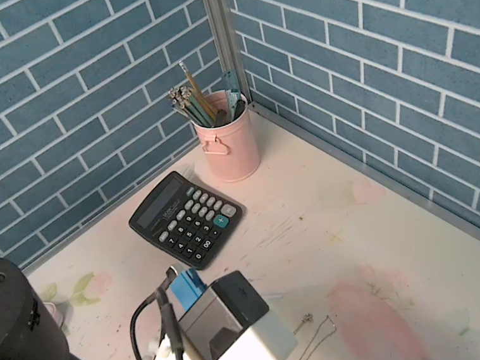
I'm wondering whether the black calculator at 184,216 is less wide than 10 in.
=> Yes.
